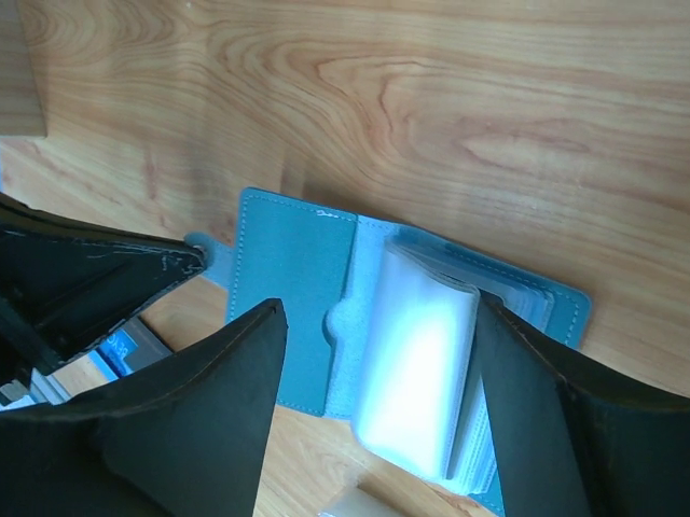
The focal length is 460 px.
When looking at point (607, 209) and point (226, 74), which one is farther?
point (226, 74)

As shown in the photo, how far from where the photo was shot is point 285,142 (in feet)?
0.789

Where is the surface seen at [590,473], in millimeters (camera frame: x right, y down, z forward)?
(35, 31, 64)

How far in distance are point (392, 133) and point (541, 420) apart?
14.1 cm

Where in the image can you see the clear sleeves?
[418,377]

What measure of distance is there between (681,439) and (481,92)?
0.148 metres

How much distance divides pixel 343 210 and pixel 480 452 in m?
0.114

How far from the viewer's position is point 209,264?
0.263 meters

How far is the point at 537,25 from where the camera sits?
0.151 metres

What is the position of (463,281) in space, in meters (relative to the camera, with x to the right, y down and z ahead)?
(0.043, 0.008, 0.166)

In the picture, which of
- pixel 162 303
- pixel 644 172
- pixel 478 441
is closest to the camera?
pixel 644 172

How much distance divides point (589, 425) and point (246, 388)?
7.5 cm

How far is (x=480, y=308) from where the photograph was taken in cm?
13.7

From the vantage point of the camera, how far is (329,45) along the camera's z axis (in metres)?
0.211

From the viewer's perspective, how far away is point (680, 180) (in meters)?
0.131

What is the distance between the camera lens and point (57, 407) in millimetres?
70

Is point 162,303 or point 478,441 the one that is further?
point 162,303

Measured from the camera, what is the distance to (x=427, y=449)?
0.185m
